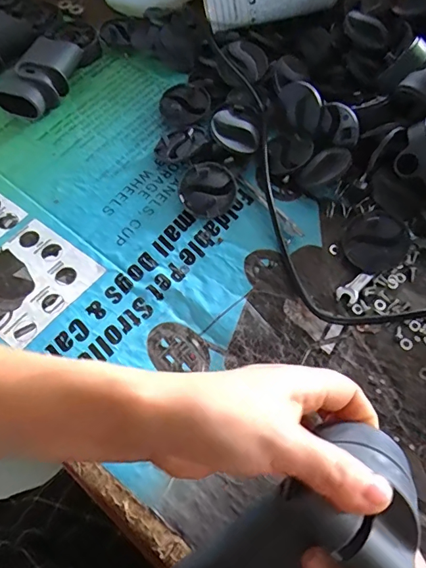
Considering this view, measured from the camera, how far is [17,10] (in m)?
0.58

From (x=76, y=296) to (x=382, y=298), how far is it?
0.27 meters

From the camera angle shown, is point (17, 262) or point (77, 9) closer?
point (17, 262)

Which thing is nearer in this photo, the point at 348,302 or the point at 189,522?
the point at 189,522

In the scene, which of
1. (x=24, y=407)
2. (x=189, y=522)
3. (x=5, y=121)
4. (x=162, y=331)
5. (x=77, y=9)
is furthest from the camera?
(x=77, y=9)

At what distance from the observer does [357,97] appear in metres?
0.48

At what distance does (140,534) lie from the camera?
319 mm

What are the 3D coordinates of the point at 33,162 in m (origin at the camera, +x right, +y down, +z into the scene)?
(-0.194, -0.132, 0.487)

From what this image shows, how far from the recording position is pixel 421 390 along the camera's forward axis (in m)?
0.37

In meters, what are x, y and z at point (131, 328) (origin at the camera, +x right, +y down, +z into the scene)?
(-0.071, 0.039, 0.392)

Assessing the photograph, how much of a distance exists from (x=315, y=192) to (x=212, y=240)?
0.379 ft

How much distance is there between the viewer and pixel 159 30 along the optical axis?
57.5 centimetres

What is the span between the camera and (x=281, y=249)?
16.72 inches

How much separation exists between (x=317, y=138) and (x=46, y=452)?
0.39m

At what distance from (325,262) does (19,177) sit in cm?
32.8

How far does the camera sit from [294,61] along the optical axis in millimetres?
511

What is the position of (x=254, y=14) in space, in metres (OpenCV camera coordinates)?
(0.049, -0.320, 0.536)

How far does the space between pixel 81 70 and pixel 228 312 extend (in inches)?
14.76

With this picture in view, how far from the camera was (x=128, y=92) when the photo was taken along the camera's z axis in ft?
1.78

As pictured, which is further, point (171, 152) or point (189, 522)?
point (171, 152)

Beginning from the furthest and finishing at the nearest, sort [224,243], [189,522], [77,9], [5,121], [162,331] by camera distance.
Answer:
1. [77,9]
2. [5,121]
3. [224,243]
4. [162,331]
5. [189,522]

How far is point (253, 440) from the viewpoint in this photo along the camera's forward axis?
19.6 cm

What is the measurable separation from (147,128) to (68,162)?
0.316 ft
